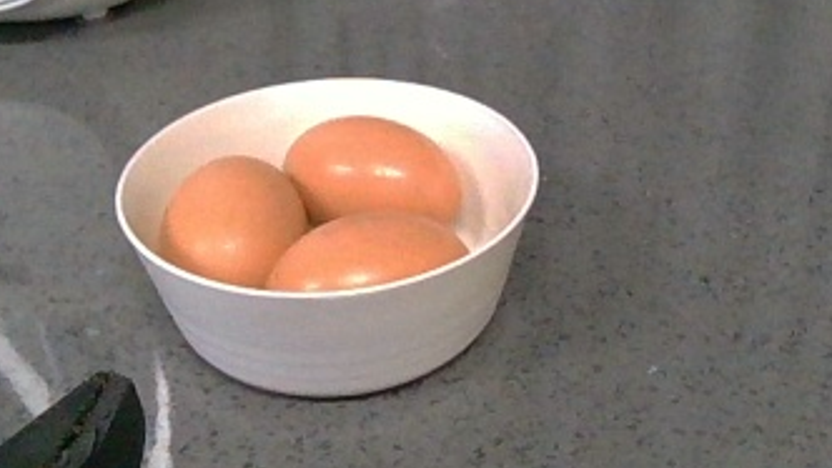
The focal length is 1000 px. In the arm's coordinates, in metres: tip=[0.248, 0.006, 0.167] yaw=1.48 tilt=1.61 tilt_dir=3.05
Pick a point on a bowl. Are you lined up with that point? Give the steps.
Bowl: pixel (342, 341)
Spot straight below the gripper: below the image
Error right in the image ~ -0.037 m
Error up in the image ~ 0.125 m
Image right, in the arm's axes = (cos(yaw), sin(yaw)) = (cos(1.48), sin(1.48)) = (0.091, 0.996)
Image up, in the arm's axes = (-sin(yaw), cos(yaw)) = (-0.996, 0.091)
Move = error right * image right + error up * image up = -0.037 * (0.091, 0.996) + 0.125 * (-0.996, 0.091) = (-0.128, -0.025) m
Target = tip + move = (0.248, 0.006) + (-0.128, -0.025) = (0.120, -0.019) m
Distance to move = sqrt((-0.128)**2 + (-0.025)**2) = 0.130 m
Lined up (within 0.02 m)? 0.130 >= 0.02, so no
